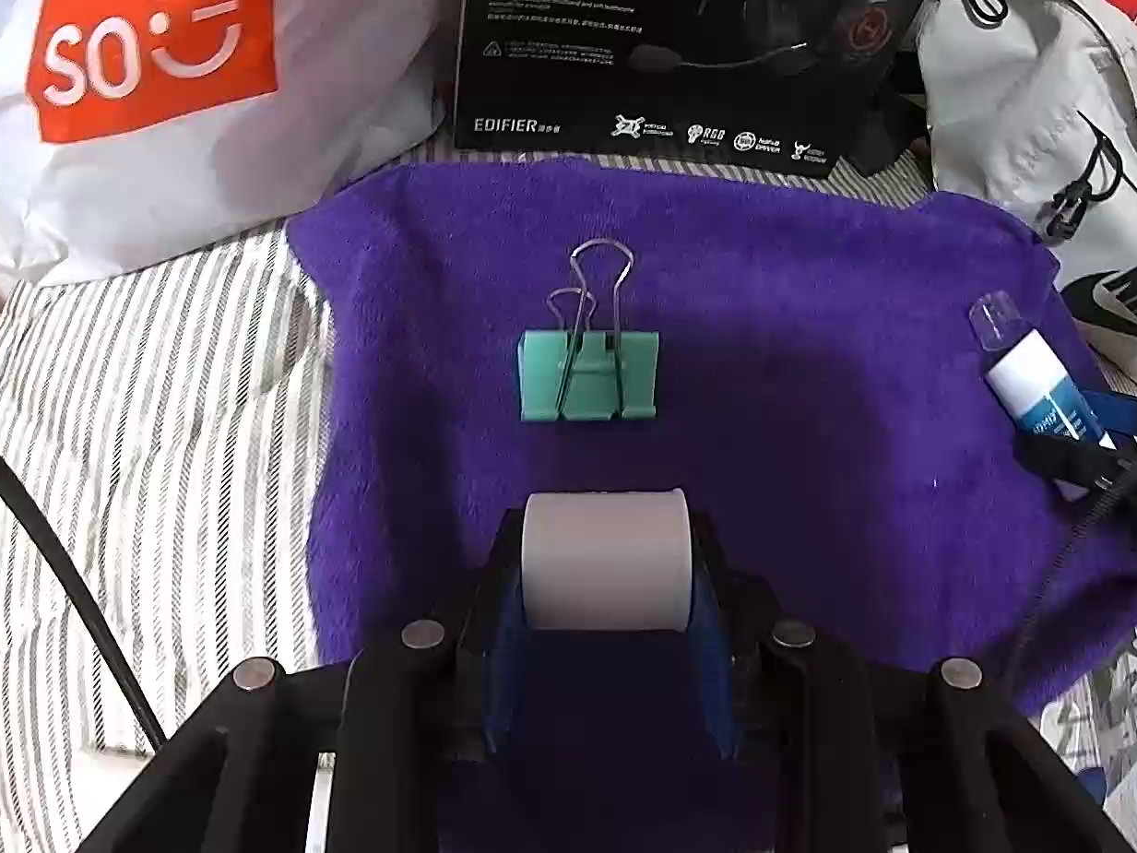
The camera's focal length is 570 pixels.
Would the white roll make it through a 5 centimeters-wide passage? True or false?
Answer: true
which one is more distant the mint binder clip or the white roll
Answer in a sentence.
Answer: Of the mint binder clip and the white roll, the one with the larger depth is the mint binder clip.
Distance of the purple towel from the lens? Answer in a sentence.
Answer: The estimated depth of the purple towel from the camera is 19.4 centimeters.
